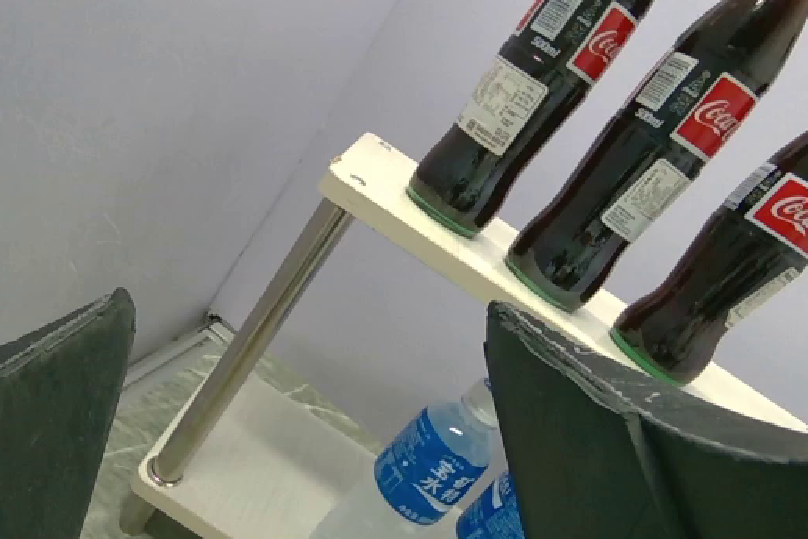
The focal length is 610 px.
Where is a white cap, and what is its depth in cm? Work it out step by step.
Location: (479, 399)
Opposite edges: (474, 384), (484, 422)
Size in pixels = sqrt((484 - 474)**2 + (422 - 384)**2) = 39 px
Physical size ~ 2.7 cm
Depth = focal length * physical size / size in pixels = 610 * 2.7 / 39 = 42.2 cm
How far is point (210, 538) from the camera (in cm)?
46.8
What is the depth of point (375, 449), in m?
0.775
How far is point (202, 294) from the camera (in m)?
0.751
